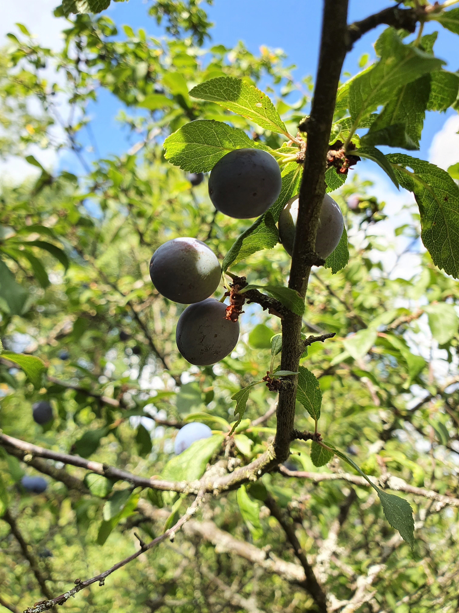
Relative to the camera, the ripe blue plum at [245, 183] sits at a depth of 13.5 cm.
The shaded leaf at [203, 144] measures 1.7 cm across.
The true width of the ripe blue plum at [245, 183] is 2.3 cm.
